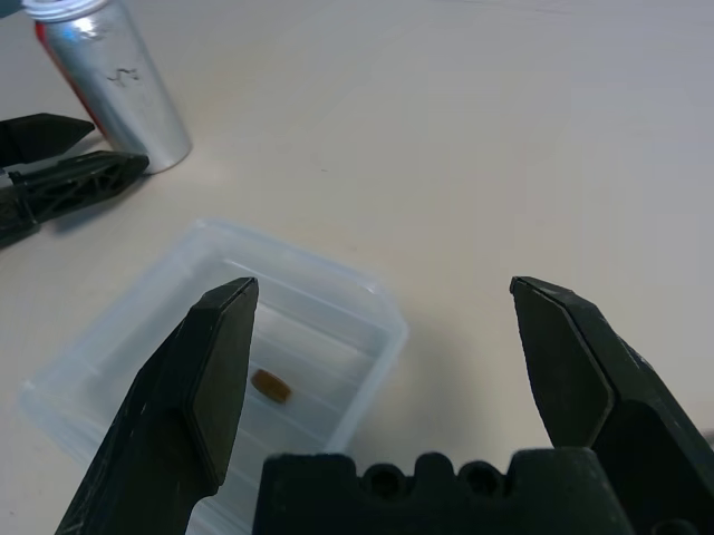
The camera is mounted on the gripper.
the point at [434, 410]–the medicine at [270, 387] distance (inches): 2.8
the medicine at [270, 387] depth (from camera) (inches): 7.5
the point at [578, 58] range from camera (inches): 12.9
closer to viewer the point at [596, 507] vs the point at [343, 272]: point at [596, 507]
